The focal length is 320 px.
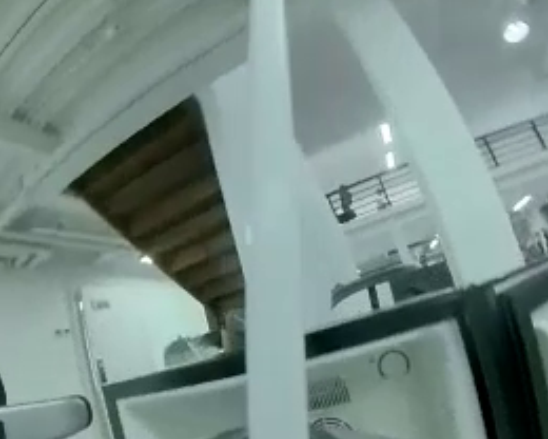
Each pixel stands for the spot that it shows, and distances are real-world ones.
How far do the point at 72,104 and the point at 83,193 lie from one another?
0.802m

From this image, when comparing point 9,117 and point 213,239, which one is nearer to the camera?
point 9,117

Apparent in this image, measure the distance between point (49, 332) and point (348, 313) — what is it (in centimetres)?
324.1

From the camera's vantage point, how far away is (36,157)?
1951 millimetres

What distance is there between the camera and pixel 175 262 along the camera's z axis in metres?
2.996

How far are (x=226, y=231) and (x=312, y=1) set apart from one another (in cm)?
192.6

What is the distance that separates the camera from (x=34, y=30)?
1360 mm

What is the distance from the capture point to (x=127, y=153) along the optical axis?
7.462 ft

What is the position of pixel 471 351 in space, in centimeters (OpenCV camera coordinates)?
(15.8, 10.1, 21.3)

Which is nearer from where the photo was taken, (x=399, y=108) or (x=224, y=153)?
(x=399, y=108)

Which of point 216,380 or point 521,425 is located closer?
point 521,425

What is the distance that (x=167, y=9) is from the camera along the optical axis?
157.4 centimetres

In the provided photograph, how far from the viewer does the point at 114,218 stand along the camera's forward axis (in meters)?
2.687

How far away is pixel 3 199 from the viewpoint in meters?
2.327

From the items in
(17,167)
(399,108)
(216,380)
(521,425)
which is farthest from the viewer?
(17,167)

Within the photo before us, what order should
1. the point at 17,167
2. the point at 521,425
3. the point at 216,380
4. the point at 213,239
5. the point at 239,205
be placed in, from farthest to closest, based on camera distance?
the point at 213,239 > the point at 17,167 > the point at 239,205 > the point at 216,380 > the point at 521,425

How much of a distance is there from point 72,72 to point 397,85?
1783 millimetres

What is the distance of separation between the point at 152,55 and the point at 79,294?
116.38 inches

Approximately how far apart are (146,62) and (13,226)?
1.980 m

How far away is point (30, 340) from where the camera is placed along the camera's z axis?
8.875 feet

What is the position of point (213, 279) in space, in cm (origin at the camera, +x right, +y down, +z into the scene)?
(-62.3, 60.9, 320.1)

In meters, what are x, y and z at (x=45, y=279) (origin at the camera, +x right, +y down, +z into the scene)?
(-2.599, 0.598, 3.148)

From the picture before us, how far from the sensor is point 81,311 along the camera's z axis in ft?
11.002
